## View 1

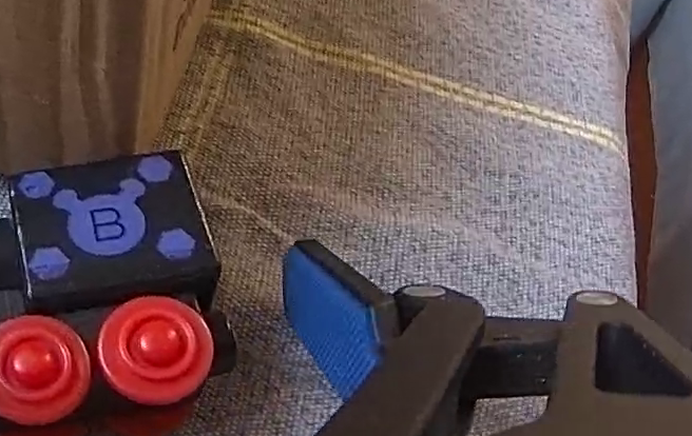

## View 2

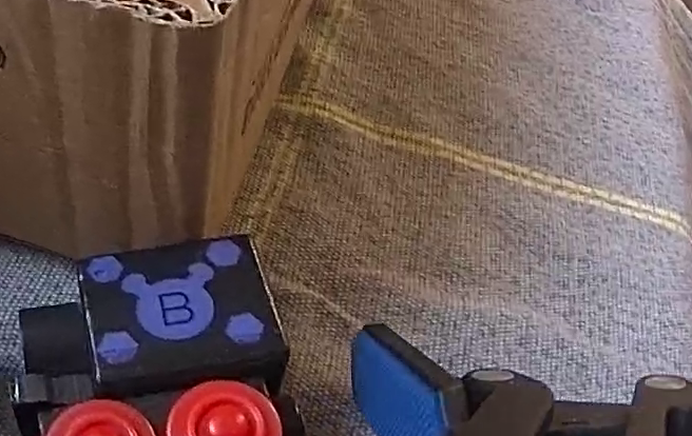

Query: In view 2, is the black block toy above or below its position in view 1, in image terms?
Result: Below.
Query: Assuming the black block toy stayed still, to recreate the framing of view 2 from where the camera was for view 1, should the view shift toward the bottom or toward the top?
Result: Toward the top.
